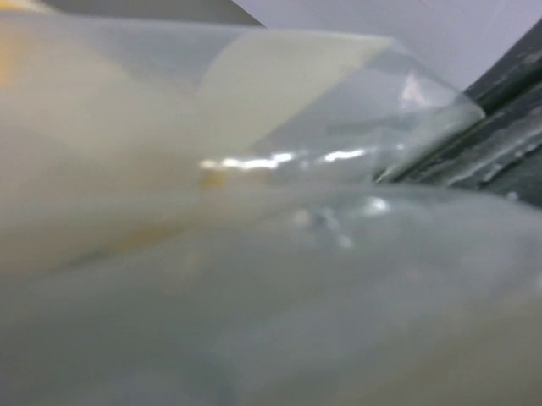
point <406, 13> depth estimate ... 38 cm
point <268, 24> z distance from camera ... 41 cm
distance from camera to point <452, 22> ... 38 cm
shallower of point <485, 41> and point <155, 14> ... point <155, 14>
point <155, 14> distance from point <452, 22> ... 33 cm
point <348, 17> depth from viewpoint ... 40 cm
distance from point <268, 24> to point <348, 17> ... 10 cm
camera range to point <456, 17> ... 38 cm
